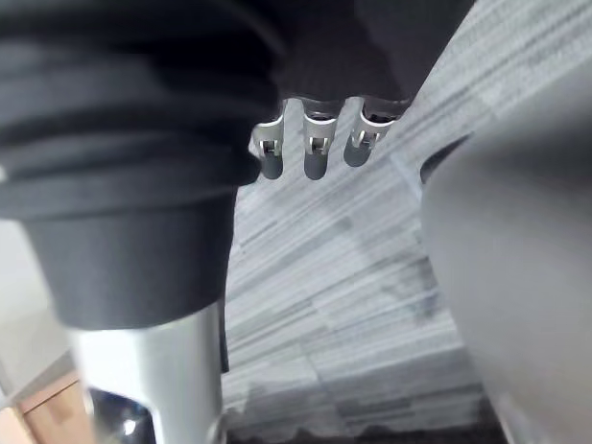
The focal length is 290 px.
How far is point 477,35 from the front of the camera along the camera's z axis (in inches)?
18.65

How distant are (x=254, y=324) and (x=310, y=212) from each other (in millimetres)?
348

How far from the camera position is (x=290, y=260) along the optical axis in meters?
0.68

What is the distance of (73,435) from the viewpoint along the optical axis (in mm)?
822

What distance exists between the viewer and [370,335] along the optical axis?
62.4 cm

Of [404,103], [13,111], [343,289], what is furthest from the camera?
[343,289]

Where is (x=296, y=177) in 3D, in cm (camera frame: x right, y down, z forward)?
(0.3, -9.7, 64.2)

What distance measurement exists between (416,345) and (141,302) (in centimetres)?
64.2

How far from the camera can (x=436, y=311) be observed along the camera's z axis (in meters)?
0.56

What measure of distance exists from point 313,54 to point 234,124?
4.1cm

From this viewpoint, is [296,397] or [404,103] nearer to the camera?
[404,103]

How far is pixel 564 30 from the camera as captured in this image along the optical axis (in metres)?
0.43

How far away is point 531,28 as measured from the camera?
17.53 inches

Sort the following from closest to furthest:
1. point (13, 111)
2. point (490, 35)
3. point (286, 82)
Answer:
point (13, 111)
point (286, 82)
point (490, 35)

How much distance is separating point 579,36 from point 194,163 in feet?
2.03

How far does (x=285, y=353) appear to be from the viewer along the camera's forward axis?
733 mm

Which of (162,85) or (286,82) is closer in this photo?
(162,85)

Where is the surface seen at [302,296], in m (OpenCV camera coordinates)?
(0.017, 0.178, 0.683)

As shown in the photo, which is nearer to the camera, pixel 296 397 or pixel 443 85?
pixel 443 85

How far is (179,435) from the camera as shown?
0.202 feet

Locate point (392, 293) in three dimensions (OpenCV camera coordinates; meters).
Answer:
(0.198, 0.146, 0.591)

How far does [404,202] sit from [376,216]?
0.06 meters
